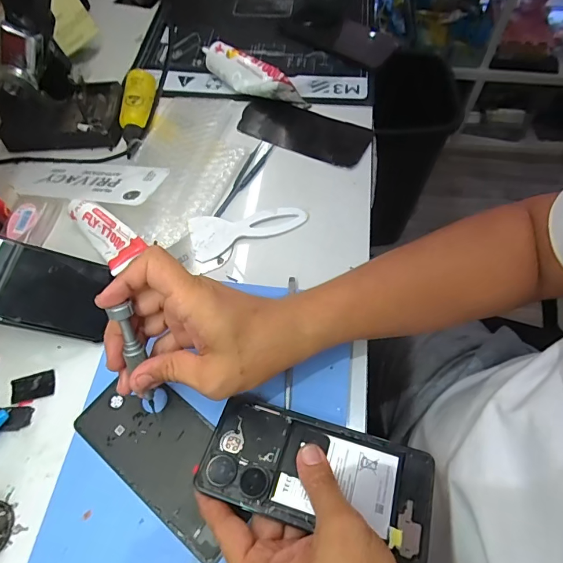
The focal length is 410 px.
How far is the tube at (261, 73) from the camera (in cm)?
55.1
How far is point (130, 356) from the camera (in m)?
0.302
